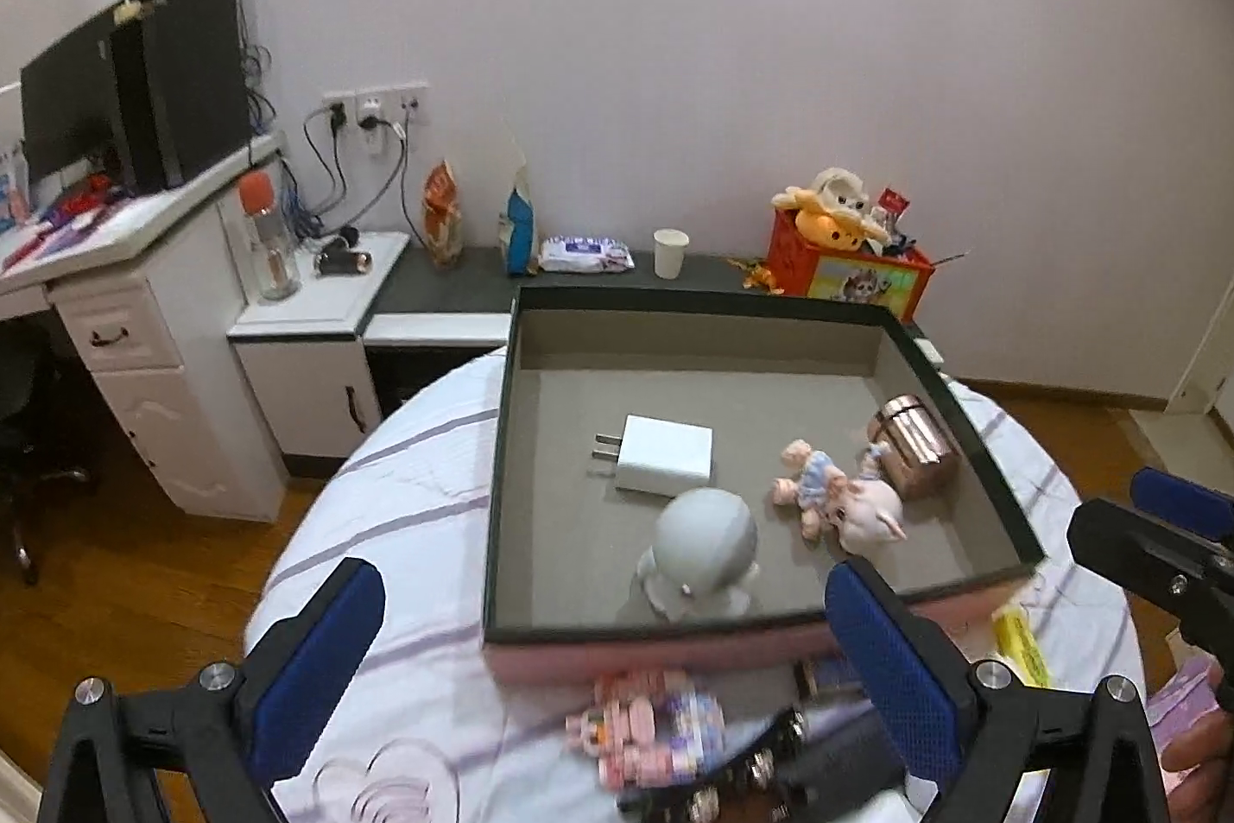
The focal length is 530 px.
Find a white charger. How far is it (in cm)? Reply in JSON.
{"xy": [663, 458], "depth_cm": 28.5}
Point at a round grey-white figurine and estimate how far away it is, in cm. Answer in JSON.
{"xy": [701, 555], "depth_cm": 19.9}
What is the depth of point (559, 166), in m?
1.074
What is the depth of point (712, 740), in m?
0.181
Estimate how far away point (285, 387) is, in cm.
96.0
